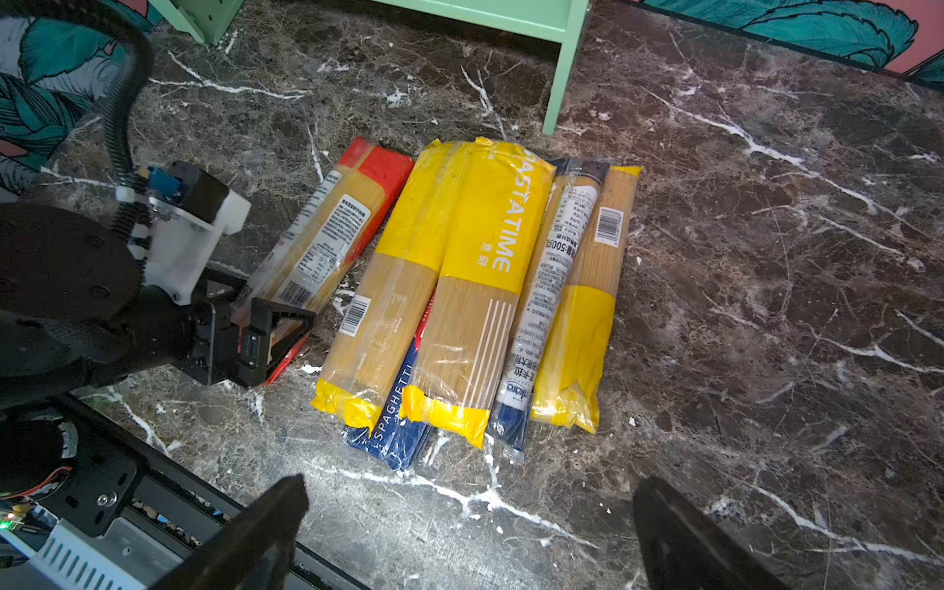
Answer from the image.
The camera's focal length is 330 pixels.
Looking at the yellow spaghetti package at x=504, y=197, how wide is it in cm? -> 7.5
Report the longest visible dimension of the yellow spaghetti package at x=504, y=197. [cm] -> 26.0
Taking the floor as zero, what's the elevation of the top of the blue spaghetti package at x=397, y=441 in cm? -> 3.6
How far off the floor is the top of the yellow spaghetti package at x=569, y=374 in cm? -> 3.8
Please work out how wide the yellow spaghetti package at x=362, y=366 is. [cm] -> 7.3
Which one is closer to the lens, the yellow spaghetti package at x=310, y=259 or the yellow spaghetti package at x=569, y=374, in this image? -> yellow spaghetti package at x=569, y=374
